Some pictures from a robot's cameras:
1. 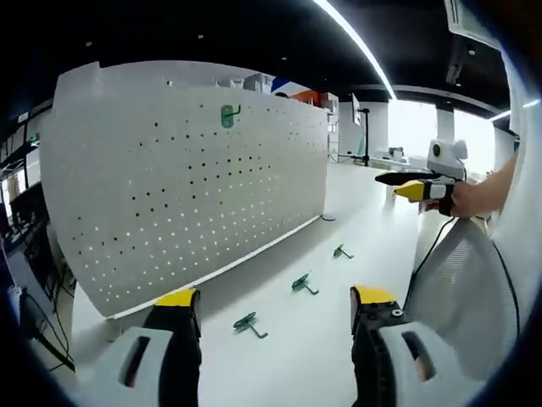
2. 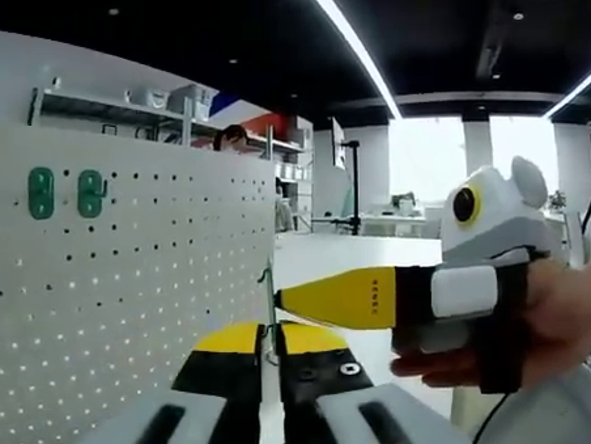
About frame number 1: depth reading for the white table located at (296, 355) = 18.7 cm
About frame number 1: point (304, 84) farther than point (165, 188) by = 344.2 cm
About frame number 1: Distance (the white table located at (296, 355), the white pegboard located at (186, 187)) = 31.1 cm
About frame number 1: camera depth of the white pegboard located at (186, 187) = 27.1 cm
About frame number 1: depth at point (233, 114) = 28.8 cm
